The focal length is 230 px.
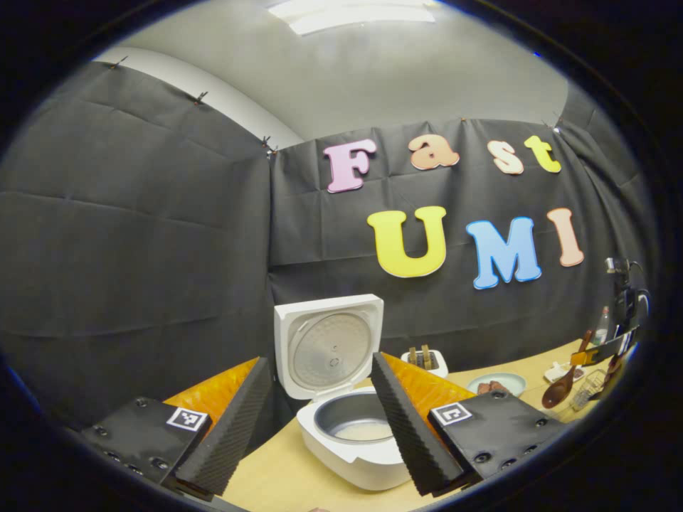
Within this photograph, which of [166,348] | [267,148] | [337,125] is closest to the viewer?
[166,348]

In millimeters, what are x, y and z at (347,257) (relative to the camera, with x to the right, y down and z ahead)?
(28, 9, 1035)

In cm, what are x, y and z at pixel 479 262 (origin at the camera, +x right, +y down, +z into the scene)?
(58.5, 2.7, 83.4)

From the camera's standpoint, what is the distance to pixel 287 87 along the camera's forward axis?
6.395 ft

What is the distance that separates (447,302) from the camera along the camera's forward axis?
0.854 meters

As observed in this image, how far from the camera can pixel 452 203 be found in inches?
35.97

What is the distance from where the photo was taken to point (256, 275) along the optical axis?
3.556 ft

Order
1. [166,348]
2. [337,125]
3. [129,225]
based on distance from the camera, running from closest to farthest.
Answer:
[129,225], [166,348], [337,125]

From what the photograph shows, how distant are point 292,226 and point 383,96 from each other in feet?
7.314

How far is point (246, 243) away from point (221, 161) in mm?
505

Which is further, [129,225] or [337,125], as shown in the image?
[337,125]

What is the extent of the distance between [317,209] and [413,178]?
0.519 metres

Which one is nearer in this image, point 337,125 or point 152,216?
point 152,216

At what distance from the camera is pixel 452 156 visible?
3.100 ft

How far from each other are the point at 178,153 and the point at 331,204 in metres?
0.787

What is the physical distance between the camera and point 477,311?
2.620ft

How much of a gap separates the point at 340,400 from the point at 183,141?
47.08 inches

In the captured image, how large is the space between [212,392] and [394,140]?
1332 mm

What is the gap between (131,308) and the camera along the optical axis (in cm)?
44.8

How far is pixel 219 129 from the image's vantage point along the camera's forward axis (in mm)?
906

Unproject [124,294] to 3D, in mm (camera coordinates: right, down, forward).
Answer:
(-635, 130, 429)

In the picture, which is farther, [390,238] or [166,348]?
[390,238]

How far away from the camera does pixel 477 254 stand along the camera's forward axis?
84.2cm
